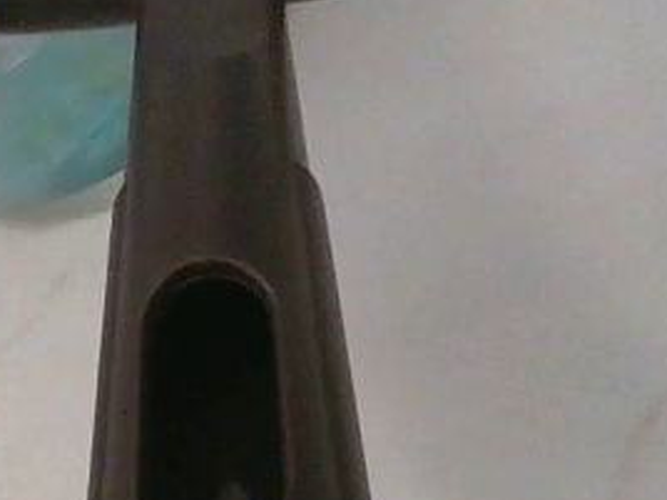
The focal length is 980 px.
Checking the point at [578, 411] against the point at [177, 28], the one with less depth is the point at [177, 28].
The z-distance from the camera to the point at [625, 327] is 33 cm.
In the comparison between the point at [299, 50] and the point at [202, 157], the closer to the camera is the point at [202, 157].
The picture puts the point at [359, 162] at a depth of 41 cm.
In this image, the depth of the point at [18, 138] is roughly 40 cm.
A straight line from the point at [299, 50] to the point at [359, 162] would be 8 cm long.
